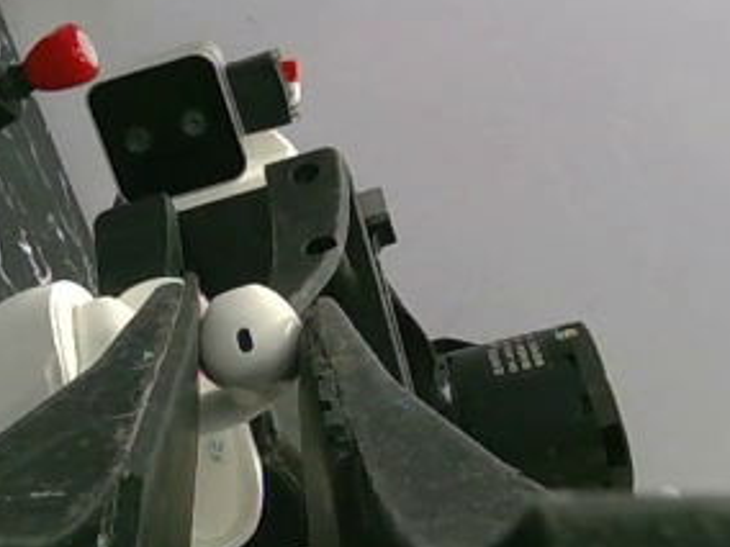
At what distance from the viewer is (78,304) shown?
0.162 m

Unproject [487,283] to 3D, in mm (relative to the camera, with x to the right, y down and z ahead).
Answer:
(80, 6, 687)

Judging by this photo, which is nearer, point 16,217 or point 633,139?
point 16,217

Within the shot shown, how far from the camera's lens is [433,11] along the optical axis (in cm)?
67.8

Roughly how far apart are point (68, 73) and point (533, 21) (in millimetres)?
308

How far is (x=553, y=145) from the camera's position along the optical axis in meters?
0.674

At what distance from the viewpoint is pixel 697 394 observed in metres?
0.671

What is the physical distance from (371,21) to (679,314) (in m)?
0.278

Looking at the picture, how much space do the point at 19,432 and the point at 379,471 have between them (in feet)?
0.108

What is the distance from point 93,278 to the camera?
63.6cm

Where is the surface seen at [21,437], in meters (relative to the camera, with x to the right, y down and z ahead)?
(-0.031, 0.015, 0.089)

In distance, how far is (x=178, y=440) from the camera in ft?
0.299

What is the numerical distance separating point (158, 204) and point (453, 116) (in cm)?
43.3

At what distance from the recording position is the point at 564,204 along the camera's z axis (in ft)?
2.216

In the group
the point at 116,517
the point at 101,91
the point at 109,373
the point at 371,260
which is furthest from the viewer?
the point at 101,91

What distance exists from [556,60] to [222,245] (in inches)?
17.58

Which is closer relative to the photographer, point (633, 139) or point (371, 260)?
point (371, 260)

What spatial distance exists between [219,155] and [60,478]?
0.229 meters

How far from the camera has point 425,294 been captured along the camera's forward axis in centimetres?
69.2

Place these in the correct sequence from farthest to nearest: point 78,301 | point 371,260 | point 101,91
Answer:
1. point 101,91
2. point 371,260
3. point 78,301

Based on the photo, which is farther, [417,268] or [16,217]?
[417,268]

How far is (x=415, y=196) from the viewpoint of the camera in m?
0.688

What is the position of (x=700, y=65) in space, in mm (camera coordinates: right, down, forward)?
(212, -133, 656)
